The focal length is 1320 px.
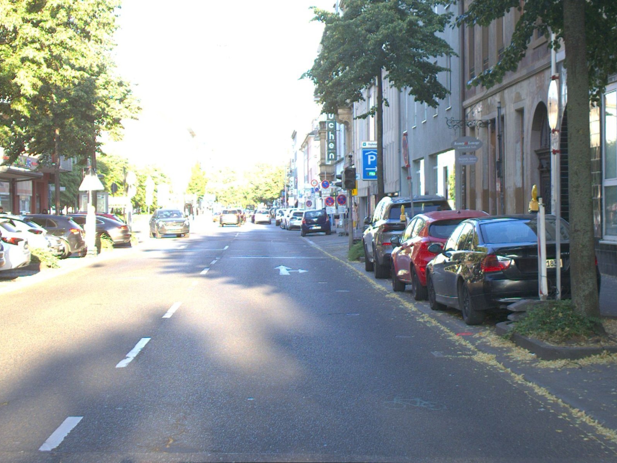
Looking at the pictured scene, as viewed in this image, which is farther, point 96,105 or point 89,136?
point 89,136

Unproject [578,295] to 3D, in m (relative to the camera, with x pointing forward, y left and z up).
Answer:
(14.63, -2.98, -0.70)

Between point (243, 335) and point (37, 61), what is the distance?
18.2m

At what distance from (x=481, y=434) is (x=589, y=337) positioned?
5179 mm

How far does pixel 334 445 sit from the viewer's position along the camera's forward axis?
8778 millimetres

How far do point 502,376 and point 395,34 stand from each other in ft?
76.3

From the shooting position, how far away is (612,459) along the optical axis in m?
8.42

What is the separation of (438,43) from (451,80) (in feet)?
36.5

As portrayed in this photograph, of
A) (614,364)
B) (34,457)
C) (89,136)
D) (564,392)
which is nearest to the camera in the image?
(34,457)

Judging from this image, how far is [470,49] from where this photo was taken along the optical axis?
4284 cm

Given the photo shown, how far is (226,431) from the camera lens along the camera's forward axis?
912 cm

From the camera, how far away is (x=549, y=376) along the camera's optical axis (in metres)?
12.3

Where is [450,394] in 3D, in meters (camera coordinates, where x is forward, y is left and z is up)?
(11.12, -1.20, -1.36)

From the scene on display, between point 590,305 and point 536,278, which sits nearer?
point 590,305

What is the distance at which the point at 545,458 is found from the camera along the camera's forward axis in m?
8.36

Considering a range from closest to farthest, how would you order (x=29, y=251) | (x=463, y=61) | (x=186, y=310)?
1. (x=186, y=310)
2. (x=29, y=251)
3. (x=463, y=61)

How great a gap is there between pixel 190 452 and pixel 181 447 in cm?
21

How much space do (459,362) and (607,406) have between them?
3515 millimetres

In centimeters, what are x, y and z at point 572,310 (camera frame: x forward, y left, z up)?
(1442, -286, -85)

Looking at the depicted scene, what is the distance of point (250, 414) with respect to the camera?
9.91 meters

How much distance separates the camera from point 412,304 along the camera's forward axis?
70.7 ft

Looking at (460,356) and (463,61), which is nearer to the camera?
(460,356)

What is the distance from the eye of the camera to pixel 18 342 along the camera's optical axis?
15618 mm
